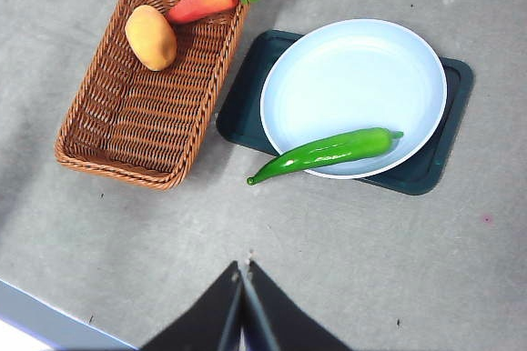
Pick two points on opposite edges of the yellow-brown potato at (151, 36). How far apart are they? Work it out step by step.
True span ≈ 5.5 cm
Opposite edges: (133, 49), (169, 25)
Apparent span = √((169 − 133)² + (49 − 25)²) = 43 px
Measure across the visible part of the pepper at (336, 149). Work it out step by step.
True span ≈ 15.2 cm
Opposite edges: (262, 167), (402, 134)
Apparent span = √((402 − 262)² + (167 − 134)²) = 144 px
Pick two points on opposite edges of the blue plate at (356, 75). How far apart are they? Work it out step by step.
True span ≈ 19.5 cm
Opposite edges: (261, 98), (445, 98)
Apparent span = 445 − 261 = 184 px
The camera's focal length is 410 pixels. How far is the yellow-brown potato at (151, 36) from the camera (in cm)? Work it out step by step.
Distance from the camera = focal length × true span ÷ apparent span = 410 × 5.5 ÷ 43 = 52.4 cm
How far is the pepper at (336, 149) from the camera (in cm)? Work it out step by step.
Distance from the camera = focal length × true span ÷ apparent span = 410 × 15.2 ÷ 144 = 43.3 cm
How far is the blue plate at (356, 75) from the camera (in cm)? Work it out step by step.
Distance from the camera = focal length × true span ÷ apparent span = 410 × 19.5 ÷ 184 = 43.5 cm
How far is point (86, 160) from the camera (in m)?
0.498
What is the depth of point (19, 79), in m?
0.664
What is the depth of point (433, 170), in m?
0.426
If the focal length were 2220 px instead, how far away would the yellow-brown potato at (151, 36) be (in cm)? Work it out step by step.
Distance from the camera = focal length × true span ÷ apparent span = 2220 × 5.5 ÷ 43 = 284.0 cm
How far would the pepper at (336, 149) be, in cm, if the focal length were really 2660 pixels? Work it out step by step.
Distance from the camera = focal length × true span ÷ apparent span = 2660 × 15.2 ÷ 144 = 280.8 cm
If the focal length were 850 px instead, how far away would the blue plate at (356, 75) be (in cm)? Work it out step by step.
Distance from the camera = focal length × true span ÷ apparent span = 850 × 19.5 ÷ 184 = 90.1 cm
